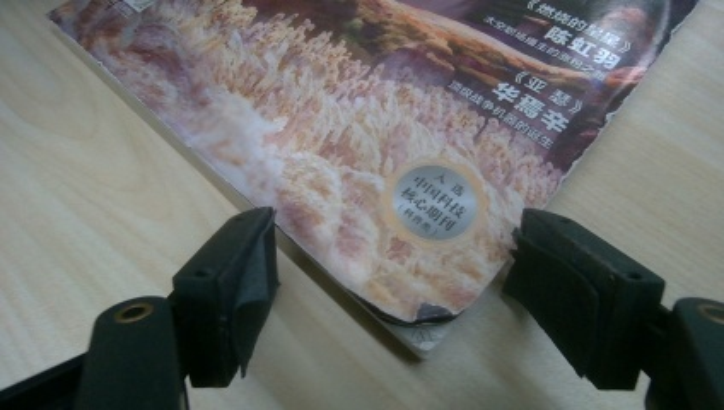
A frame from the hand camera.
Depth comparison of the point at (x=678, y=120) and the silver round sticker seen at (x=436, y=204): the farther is the point at (x=678, y=120).
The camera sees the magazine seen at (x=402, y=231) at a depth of 11.6 cm.
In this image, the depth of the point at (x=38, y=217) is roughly 15.3 cm.
